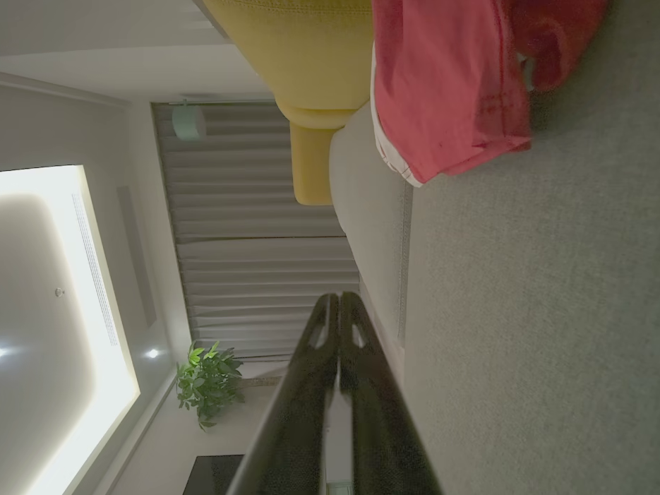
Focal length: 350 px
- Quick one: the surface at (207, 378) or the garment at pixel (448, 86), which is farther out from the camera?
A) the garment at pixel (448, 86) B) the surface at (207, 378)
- B
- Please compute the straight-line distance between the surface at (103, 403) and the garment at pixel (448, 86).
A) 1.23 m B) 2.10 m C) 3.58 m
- C
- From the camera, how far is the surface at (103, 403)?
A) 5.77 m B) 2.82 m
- B
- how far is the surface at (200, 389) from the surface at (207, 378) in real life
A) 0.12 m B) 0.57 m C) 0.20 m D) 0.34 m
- A
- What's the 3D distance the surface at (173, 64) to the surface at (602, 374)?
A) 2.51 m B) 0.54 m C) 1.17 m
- A
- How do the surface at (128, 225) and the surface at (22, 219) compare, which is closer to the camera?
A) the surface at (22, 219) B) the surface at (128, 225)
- A
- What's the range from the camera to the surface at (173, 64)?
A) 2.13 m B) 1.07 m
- A
